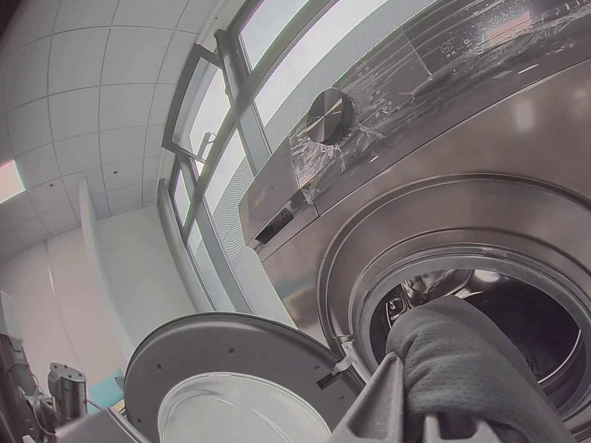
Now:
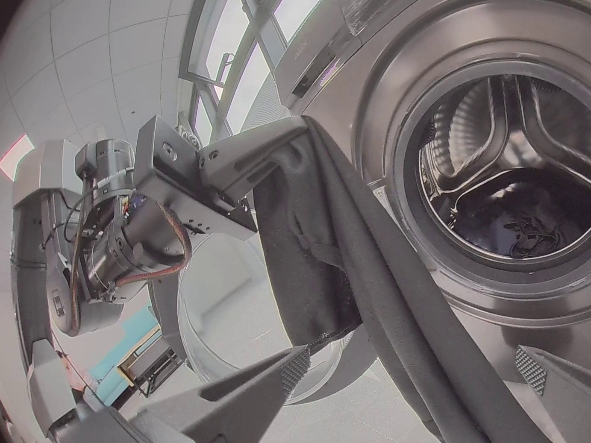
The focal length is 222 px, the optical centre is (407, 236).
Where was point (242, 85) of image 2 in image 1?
[221, 165]
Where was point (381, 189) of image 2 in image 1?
[350, 342]
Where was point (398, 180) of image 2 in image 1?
[364, 337]
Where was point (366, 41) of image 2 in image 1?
[322, 212]
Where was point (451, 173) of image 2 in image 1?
[423, 290]
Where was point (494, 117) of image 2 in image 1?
hidden
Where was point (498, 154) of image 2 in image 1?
[467, 276]
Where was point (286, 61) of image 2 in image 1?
[248, 203]
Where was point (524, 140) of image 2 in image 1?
hidden
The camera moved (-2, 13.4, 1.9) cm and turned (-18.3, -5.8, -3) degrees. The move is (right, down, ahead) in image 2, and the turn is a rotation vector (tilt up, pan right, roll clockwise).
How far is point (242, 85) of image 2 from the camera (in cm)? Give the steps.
Same point in image 1: (221, 165)
Lens distortion: too large to triangulate
Depth ≈ 147.1 cm
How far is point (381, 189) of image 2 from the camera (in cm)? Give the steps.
Same point in image 1: (350, 342)
Lens distortion: too large to triangulate
Depth ≈ 35.5 cm
